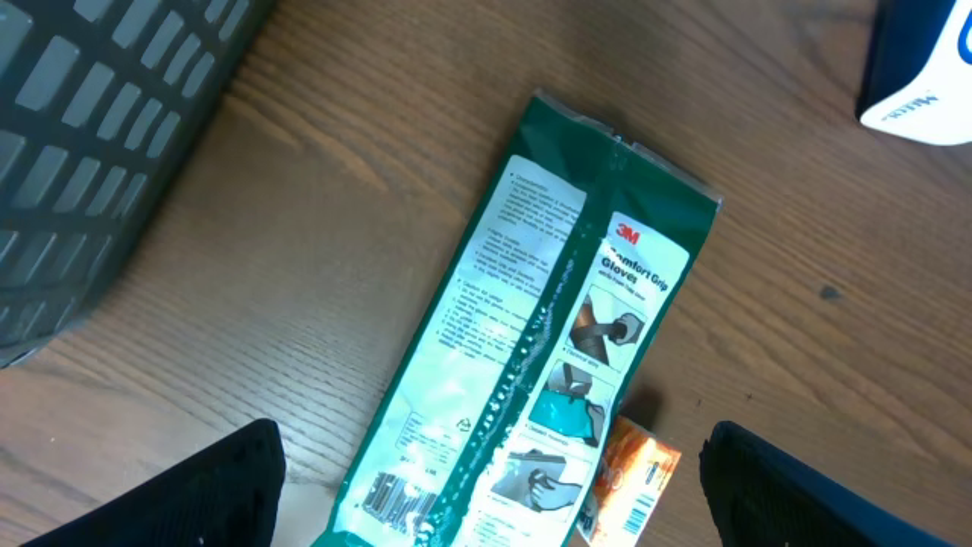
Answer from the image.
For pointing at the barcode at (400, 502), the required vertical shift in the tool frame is down.
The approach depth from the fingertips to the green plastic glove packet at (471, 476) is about 13.1 centimetres.
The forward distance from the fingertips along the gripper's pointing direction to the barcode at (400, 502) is 12.4 centimetres.
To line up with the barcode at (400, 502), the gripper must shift left.
